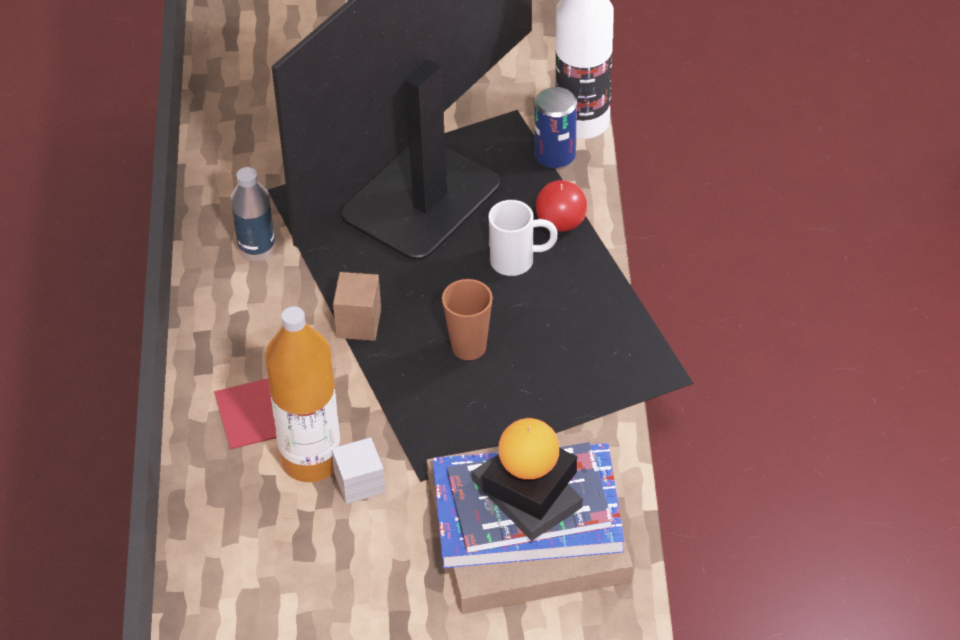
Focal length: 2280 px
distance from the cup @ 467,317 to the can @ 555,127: 0.42 metres.
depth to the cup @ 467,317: 3.27 metres.
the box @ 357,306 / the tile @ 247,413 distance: 0.22 metres.
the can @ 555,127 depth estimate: 3.54 metres.
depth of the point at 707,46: 4.67 metres.
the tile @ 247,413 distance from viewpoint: 3.30 metres.
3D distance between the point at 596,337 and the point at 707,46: 1.45 metres.
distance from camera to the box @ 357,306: 3.33 metres.
